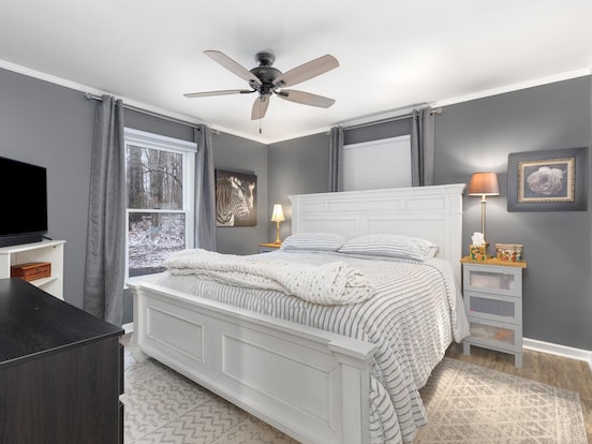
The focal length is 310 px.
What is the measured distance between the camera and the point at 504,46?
2.43 meters

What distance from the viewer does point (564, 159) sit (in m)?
2.83

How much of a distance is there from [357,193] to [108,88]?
287 centimetres

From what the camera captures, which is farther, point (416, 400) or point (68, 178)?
point (68, 178)

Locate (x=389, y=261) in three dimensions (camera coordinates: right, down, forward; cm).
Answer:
(85, 36, 293)

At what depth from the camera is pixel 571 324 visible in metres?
2.85

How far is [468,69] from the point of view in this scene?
2.76m

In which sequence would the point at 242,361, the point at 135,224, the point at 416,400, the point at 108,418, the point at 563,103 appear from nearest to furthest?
the point at 108,418 < the point at 416,400 < the point at 242,361 < the point at 563,103 < the point at 135,224

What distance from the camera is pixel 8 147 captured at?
8.30 feet

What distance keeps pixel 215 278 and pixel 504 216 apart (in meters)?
2.77

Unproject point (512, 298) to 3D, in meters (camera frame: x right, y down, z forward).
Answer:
(1.77, 0.63, 2.67)

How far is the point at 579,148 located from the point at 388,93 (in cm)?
168

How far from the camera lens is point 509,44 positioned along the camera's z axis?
240 cm

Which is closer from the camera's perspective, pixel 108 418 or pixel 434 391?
pixel 108 418

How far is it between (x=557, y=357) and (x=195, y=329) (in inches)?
121

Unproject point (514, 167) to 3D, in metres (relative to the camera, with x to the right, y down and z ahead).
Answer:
(2.04, -0.51, 3.05)

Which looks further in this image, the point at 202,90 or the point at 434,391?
the point at 202,90

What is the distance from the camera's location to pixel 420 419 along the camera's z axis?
59.6 inches

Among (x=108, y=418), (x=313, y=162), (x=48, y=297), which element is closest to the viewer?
(x=108, y=418)

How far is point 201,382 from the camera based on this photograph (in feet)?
6.65

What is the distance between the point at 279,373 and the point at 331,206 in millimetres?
2656

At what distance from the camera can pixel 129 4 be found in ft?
6.15

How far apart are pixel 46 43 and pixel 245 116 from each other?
6.67ft
